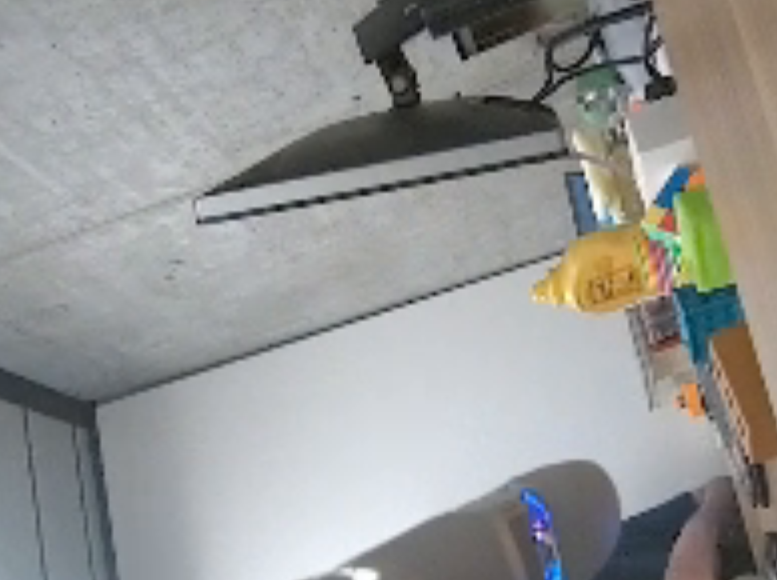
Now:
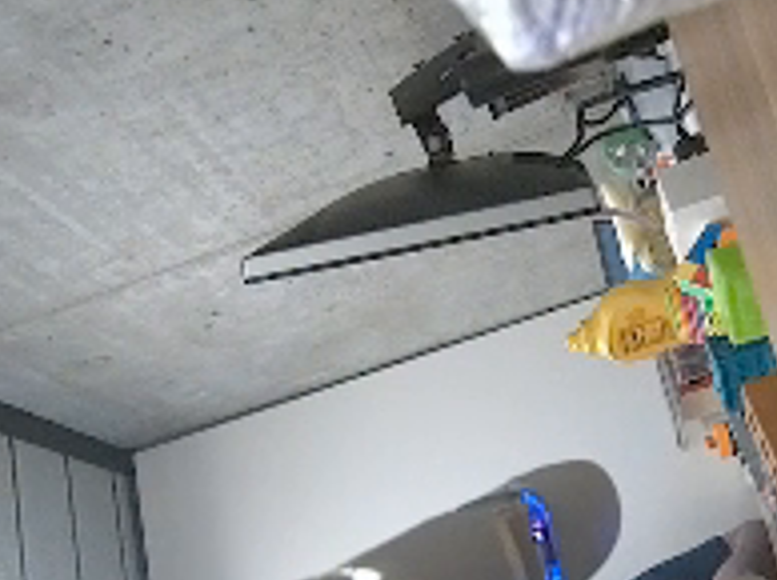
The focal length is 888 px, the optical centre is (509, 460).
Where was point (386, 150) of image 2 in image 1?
[353, 93]
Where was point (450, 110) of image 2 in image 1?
[416, 48]
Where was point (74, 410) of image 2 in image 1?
[33, 360]
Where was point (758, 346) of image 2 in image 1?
[725, 294]
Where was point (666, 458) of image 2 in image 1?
[638, 419]
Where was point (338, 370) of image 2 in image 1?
[306, 323]
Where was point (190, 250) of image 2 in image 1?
[150, 195]
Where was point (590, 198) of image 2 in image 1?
[557, 141]
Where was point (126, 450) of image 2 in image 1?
[88, 402]
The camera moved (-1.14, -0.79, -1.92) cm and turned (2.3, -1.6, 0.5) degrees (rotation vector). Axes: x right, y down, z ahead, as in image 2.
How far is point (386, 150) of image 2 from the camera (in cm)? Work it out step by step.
In image 1: (353, 93)
Lens distortion: small, but non-square pixels can throw off triangulation
Depth ≈ 163.9 cm
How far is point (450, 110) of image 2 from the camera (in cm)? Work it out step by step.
In image 1: (416, 48)
Lens distortion: small, but non-square pixels can throw off triangulation
Depth ≈ 158.8 cm
